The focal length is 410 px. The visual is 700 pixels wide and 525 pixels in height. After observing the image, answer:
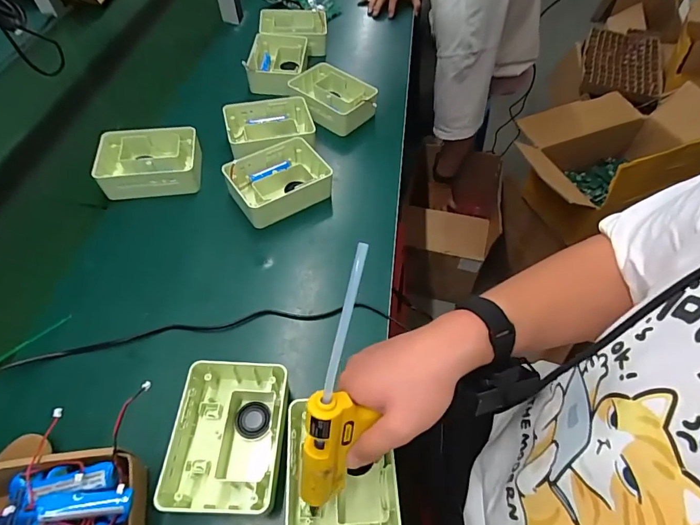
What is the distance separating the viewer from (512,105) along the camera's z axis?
126.7cm

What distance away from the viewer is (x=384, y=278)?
2.032ft

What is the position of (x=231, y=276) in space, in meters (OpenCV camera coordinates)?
(-0.167, 0.020, 0.589)

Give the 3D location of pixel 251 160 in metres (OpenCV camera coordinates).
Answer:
(-0.156, -0.163, 0.664)

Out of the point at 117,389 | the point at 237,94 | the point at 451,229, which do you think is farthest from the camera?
the point at 451,229

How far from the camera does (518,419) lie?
422 mm

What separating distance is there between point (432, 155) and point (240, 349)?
0.980 m

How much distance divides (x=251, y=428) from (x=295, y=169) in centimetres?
38.5

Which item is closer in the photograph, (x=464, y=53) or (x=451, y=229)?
(x=464, y=53)

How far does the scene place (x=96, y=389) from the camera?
19.24 inches

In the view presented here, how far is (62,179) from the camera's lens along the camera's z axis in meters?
0.642

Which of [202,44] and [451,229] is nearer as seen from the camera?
[202,44]

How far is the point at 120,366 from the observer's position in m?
0.503

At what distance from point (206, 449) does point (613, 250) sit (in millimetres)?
464

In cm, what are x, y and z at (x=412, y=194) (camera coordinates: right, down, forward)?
(24.0, -26.0, 156.7)

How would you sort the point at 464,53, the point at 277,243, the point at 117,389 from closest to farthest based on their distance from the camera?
the point at 117,389
the point at 277,243
the point at 464,53

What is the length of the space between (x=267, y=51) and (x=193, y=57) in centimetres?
22.3

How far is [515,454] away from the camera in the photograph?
401 mm

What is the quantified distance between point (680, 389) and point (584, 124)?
1203 millimetres

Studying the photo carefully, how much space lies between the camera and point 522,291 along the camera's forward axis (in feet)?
1.342

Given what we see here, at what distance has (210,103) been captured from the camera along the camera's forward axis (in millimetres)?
846

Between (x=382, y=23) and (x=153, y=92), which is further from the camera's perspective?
(x=382, y=23)

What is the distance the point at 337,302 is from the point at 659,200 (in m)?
0.374
